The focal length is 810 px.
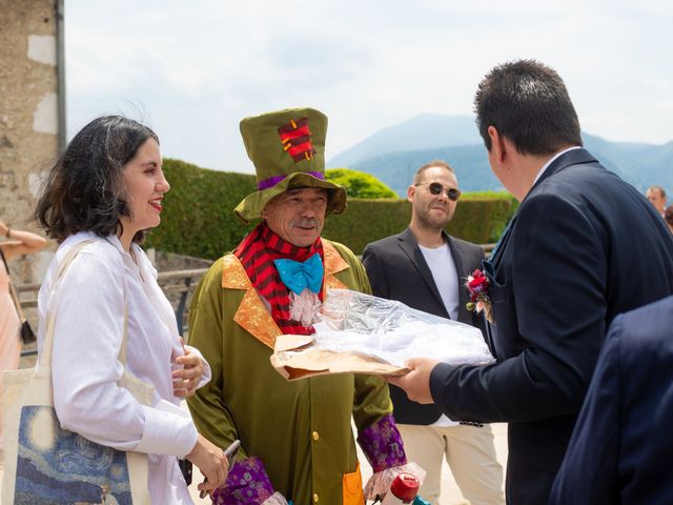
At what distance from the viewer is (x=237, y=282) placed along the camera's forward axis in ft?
10.1

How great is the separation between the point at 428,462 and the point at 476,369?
2.69 m

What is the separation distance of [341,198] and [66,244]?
1.42m

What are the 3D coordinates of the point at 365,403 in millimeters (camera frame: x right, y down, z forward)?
(116, 606, 3252)

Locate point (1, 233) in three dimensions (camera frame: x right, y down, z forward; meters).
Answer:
(-2.34, -0.14, 5.66)

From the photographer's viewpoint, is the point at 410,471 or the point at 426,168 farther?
the point at 426,168

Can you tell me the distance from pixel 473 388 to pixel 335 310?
58 centimetres

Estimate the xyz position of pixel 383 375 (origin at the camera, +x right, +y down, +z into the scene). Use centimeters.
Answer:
(12, 32, 214)

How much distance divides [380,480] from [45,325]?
153cm

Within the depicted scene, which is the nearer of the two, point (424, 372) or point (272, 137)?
point (424, 372)

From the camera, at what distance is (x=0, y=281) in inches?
216

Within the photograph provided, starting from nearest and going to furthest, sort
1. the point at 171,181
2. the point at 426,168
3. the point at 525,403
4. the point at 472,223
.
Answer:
the point at 525,403, the point at 426,168, the point at 171,181, the point at 472,223

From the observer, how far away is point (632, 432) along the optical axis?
3.93 feet

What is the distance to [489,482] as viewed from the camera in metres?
4.55

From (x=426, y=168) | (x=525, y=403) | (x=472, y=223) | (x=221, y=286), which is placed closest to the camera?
(x=525, y=403)

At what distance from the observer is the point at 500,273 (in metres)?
2.17

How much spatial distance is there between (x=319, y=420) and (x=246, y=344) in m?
0.39

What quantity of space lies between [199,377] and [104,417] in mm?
583

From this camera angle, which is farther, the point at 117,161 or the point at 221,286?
the point at 221,286

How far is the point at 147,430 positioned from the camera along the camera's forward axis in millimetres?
2074

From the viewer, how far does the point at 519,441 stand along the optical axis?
2182 millimetres

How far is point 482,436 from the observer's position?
458cm

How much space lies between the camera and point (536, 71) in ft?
7.28
